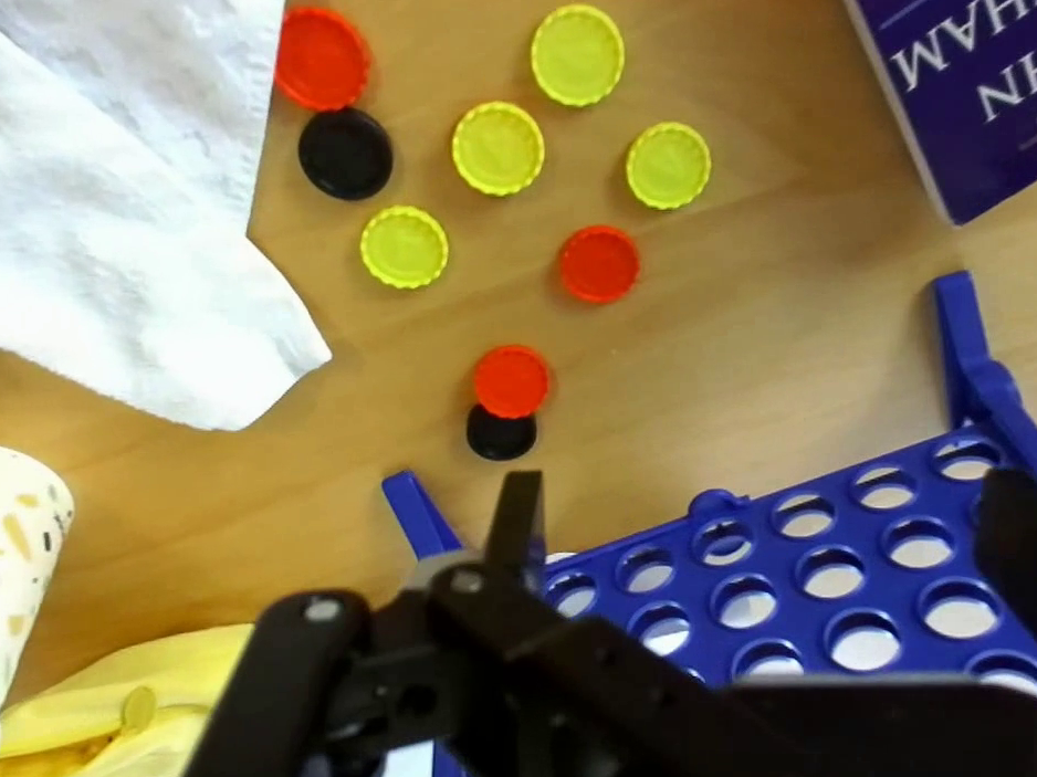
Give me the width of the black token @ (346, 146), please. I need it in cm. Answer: 3.2 cm
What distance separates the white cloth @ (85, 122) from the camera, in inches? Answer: 10.2 in
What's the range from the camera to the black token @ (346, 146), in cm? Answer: 28.4 cm
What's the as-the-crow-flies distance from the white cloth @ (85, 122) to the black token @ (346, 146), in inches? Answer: 3.1 in
